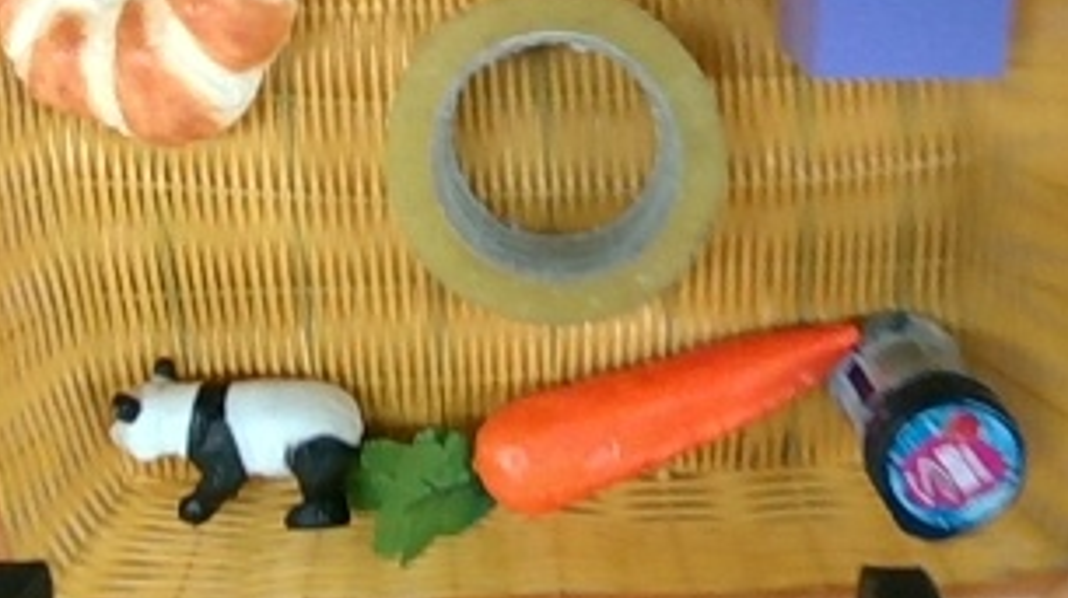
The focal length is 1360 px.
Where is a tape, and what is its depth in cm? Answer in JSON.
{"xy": [523, 274], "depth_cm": 44.8}
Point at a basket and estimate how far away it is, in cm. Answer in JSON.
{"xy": [75, 257], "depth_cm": 49.2}
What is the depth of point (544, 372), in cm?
50.4
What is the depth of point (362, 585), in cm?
46.8
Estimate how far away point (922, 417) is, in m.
0.419
